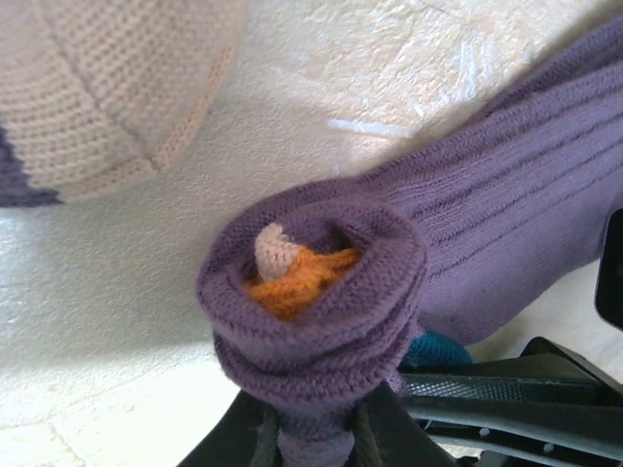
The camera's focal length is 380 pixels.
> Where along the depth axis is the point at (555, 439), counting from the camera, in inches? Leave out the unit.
3.7
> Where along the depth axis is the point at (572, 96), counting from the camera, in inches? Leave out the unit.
3.9
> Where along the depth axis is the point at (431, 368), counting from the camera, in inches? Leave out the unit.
4.6
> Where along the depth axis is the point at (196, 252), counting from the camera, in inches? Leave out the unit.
3.4
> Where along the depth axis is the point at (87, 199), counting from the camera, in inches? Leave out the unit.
2.9
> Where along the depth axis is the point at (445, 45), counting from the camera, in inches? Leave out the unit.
3.5
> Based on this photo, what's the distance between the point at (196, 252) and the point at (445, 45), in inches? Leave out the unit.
3.0
